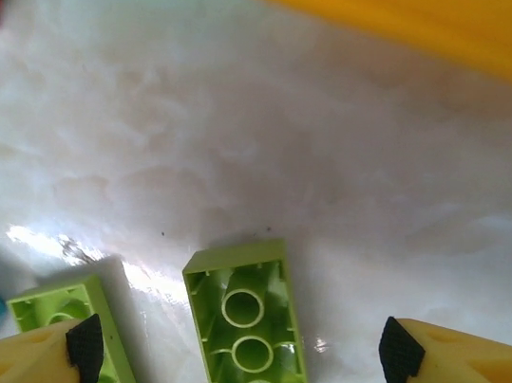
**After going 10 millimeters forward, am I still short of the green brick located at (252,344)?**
Yes.

